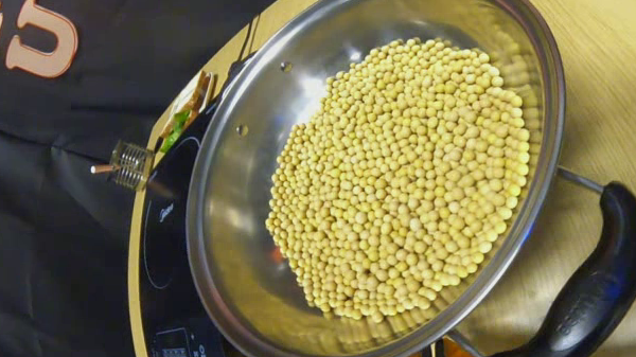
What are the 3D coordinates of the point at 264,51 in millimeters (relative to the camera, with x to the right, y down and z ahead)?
(-49, -113, 254)

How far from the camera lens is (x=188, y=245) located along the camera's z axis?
0.733 feet

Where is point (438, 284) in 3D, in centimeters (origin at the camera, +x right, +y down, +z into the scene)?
(5.4, 5.6, 14.2)

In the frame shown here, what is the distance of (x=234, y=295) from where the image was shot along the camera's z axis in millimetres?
199

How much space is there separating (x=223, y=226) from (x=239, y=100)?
110 mm

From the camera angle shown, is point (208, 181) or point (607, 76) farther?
point (208, 181)

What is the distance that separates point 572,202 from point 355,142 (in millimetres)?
137

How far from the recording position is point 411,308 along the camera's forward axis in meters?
0.149

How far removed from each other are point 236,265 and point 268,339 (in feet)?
0.246

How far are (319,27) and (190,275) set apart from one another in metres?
0.254

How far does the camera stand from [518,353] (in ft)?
0.221

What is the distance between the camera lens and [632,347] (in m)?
0.076

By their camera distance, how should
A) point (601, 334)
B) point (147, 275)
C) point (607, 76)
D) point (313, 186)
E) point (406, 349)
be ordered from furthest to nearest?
point (147, 275), point (313, 186), point (607, 76), point (406, 349), point (601, 334)

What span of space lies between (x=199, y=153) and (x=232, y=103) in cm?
5.0

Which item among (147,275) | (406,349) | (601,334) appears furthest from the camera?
(147,275)

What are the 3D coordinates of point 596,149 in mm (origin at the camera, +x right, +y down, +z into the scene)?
(130, -18, 121)

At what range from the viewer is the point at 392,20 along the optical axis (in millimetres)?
208

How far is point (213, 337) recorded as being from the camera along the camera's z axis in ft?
0.743

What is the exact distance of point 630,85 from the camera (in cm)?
11.4

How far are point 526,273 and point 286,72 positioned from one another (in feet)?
0.760

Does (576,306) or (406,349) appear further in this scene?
(406,349)

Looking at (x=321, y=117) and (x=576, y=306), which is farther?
(x=321, y=117)

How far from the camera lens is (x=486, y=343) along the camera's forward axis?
0.130m
